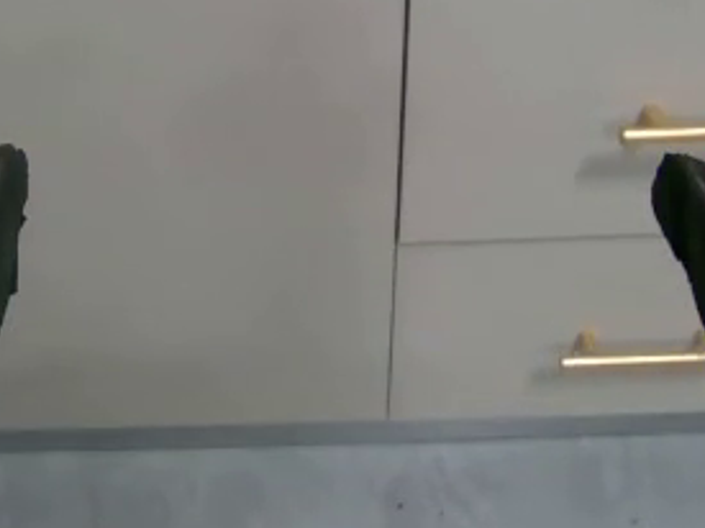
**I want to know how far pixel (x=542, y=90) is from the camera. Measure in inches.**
Relative to the camera, pixel (x=542, y=90) sits at a depth of 19 inches.

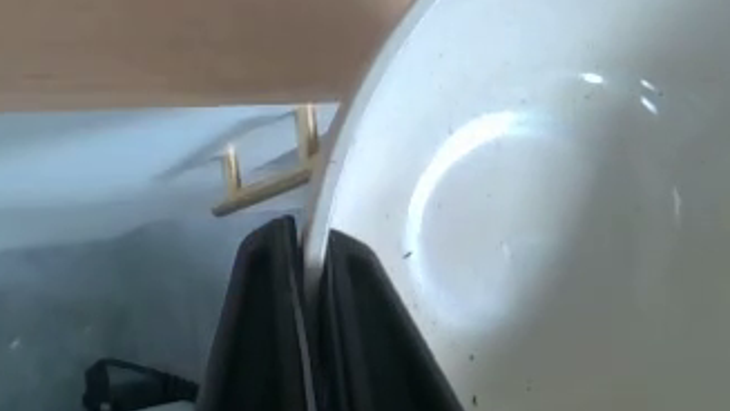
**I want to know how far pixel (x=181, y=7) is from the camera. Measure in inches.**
Relative to the camera, pixel (x=181, y=7) sits at a depth of 7 inches.

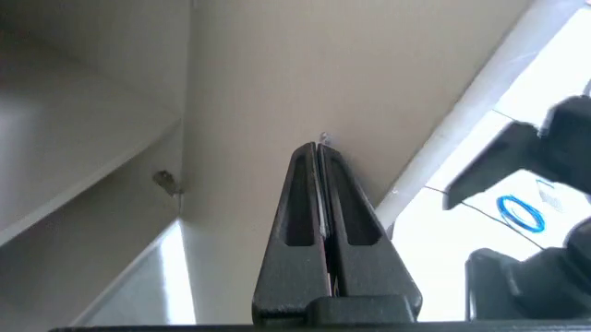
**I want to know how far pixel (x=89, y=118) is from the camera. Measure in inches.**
Relative to the camera, pixel (x=89, y=118) sits at a depth of 17 inches.

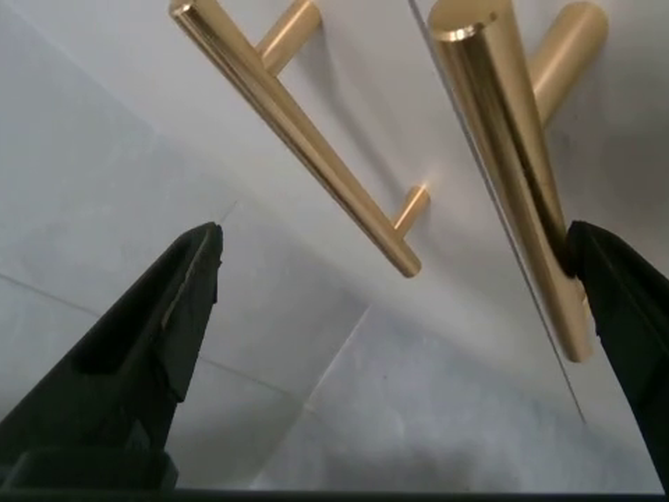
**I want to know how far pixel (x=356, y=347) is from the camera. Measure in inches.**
Relative to the camera, pixel (x=356, y=347) sits at a depth of 34 inches.

